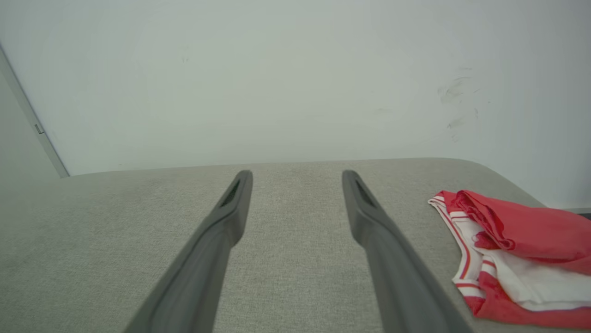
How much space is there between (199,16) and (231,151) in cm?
38.9

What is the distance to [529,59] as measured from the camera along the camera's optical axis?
52.9 centimetres

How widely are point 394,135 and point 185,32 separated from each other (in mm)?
661

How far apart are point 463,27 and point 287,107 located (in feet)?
1.576

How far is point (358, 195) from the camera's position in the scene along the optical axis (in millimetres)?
88

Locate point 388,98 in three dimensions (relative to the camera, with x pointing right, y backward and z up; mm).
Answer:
(259, -616, 179)

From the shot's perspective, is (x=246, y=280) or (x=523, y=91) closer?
(x=246, y=280)

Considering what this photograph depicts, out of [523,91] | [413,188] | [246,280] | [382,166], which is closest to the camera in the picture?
[246,280]

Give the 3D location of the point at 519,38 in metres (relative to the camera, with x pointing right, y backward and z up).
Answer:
(0.551, -0.515, 0.305)

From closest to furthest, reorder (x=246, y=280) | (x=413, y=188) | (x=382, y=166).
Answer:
1. (x=246, y=280)
2. (x=413, y=188)
3. (x=382, y=166)

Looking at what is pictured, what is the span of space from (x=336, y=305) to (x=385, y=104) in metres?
0.553

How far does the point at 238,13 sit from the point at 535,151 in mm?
917

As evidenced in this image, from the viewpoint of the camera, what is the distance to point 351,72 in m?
0.602

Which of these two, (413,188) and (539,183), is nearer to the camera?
(413,188)

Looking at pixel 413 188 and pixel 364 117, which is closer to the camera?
pixel 413 188

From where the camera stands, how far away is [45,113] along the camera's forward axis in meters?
0.789

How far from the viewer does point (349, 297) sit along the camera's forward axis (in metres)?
0.216

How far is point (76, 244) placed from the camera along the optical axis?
12.24 inches

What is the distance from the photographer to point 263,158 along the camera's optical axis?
2.435ft

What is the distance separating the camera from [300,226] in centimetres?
30.3

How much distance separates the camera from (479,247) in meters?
0.237

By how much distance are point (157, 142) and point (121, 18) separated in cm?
37.6

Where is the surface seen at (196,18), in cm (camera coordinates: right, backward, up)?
(-26.4, -59.8, 39.2)
